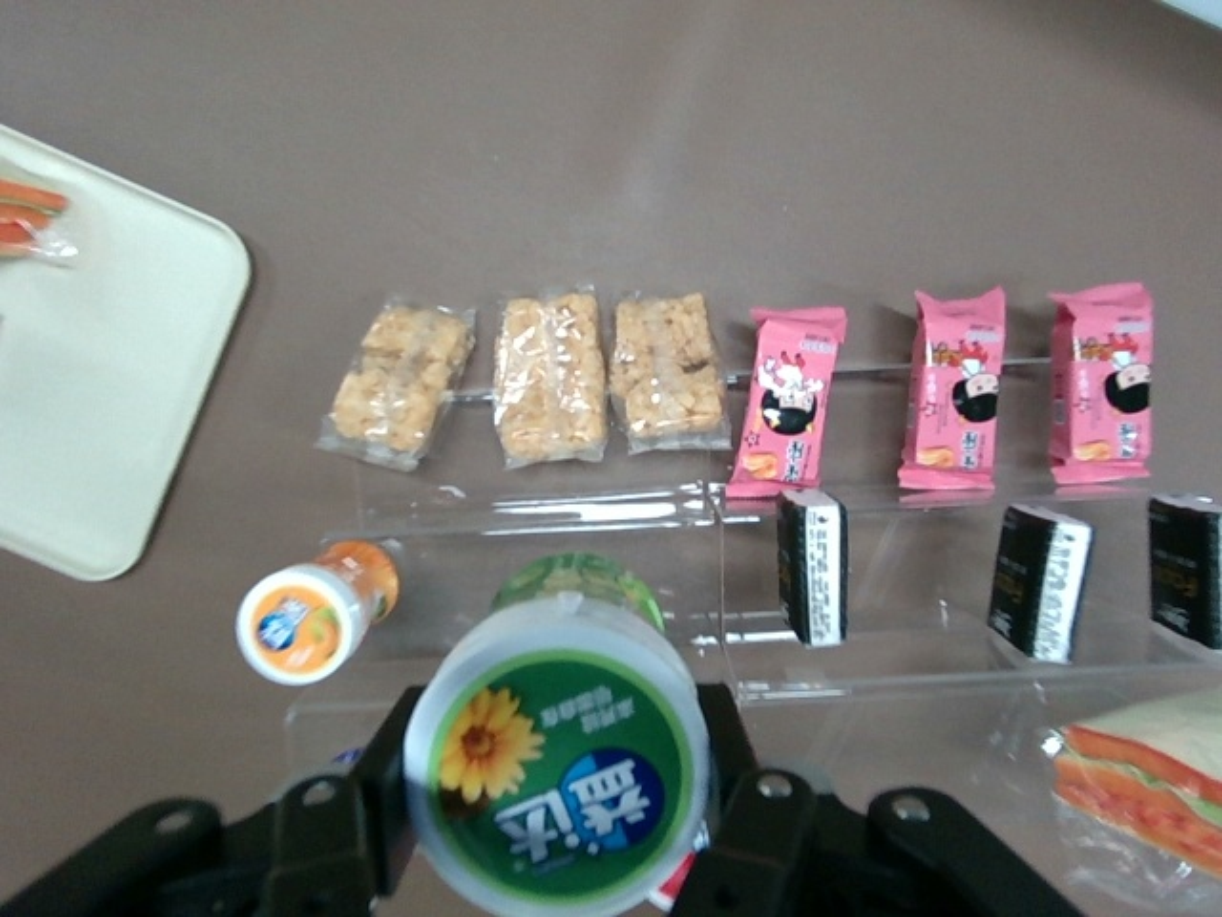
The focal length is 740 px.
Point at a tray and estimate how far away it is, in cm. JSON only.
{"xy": [111, 339], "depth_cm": 50.5}
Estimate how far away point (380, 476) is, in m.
0.512
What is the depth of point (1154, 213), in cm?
49.9
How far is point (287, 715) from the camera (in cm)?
52.5
